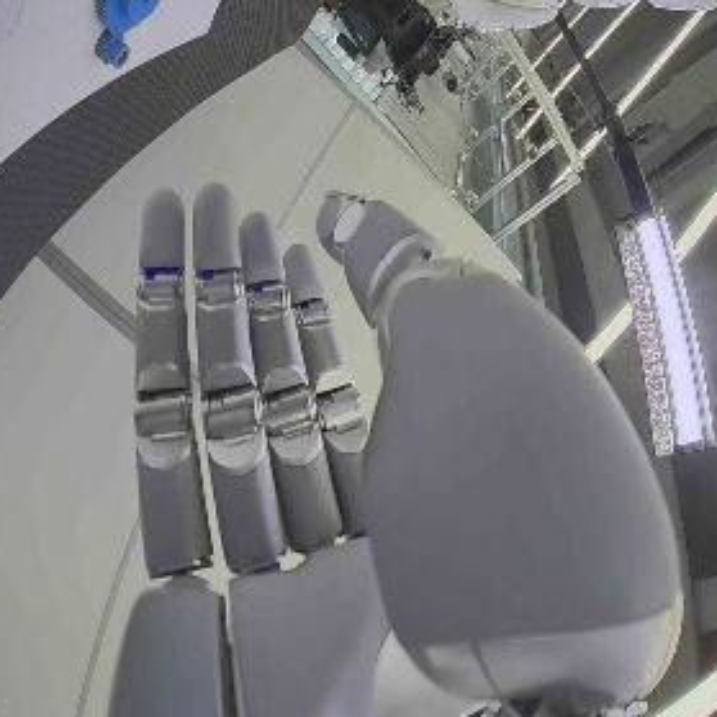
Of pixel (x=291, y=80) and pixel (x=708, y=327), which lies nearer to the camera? Pixel (x=291, y=80).
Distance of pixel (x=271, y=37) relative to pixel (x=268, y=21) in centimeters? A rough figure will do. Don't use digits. Seven centimetres.
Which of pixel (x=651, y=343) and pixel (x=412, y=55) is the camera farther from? Pixel (x=412, y=55).
